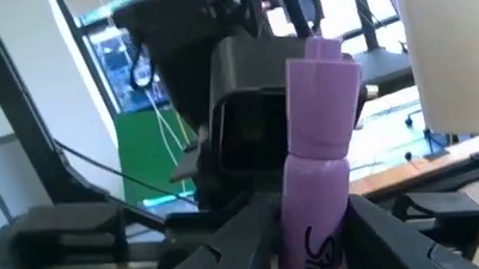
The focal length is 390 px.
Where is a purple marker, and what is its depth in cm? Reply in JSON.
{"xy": [323, 77], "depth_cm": 8.5}
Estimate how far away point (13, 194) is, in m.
1.814
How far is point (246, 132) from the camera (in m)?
0.151
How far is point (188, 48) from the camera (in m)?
0.190
